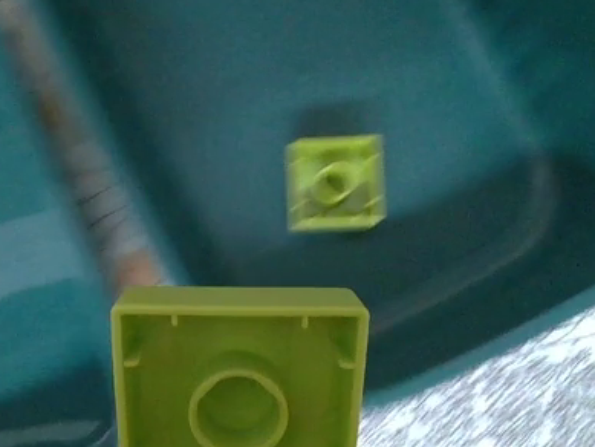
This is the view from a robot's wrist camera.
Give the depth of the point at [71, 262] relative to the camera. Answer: Looks like 241 mm.
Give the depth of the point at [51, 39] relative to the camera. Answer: Looks like 192 mm.
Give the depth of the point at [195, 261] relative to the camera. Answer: Looks like 234 mm.
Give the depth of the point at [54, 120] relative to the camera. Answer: Looks like 251 mm.
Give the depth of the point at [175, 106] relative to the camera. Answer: Looks like 252 mm.
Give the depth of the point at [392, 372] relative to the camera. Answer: Looks like 193 mm.
